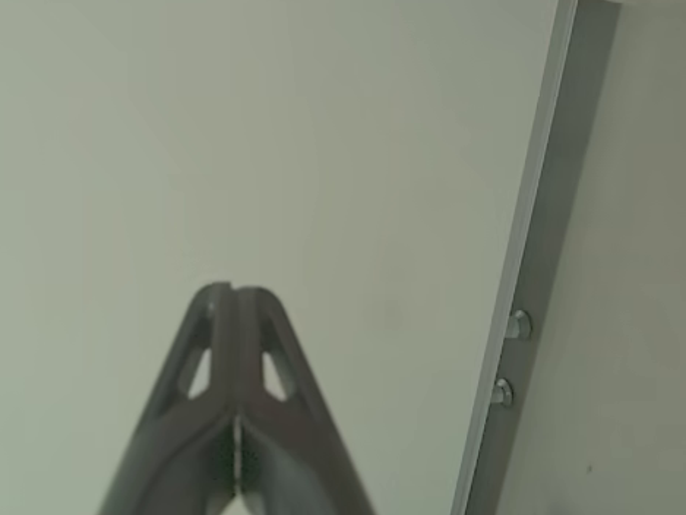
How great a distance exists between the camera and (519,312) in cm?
99.7

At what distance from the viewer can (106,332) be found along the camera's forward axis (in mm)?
774

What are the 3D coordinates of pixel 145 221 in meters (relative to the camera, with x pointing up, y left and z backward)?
(0.039, 0.206, -0.734)

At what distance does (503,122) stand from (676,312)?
0.823 ft

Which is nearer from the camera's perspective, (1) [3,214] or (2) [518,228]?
(1) [3,214]

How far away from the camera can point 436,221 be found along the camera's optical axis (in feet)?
2.719

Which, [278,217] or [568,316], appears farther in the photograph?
[568,316]

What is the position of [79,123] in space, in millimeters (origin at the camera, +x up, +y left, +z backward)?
(132, 255, -674)

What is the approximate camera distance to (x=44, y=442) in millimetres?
811

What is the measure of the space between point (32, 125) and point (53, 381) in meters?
0.298

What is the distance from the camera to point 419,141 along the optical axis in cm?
78.0

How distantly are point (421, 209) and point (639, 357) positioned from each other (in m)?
0.267

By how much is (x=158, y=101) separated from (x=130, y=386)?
33.6cm

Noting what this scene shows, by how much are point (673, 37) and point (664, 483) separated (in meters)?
0.427

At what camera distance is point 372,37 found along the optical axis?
2.362ft

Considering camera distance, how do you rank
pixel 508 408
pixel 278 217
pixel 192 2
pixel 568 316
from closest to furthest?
pixel 192 2 → pixel 278 217 → pixel 568 316 → pixel 508 408

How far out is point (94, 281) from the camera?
2.441 feet

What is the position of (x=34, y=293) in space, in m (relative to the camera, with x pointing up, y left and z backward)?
(-0.037, 0.331, -0.729)

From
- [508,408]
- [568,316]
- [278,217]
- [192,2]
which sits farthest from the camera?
[508,408]

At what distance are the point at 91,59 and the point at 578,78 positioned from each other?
0.515 m

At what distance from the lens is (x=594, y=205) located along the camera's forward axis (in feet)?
2.823

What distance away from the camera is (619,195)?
818 millimetres
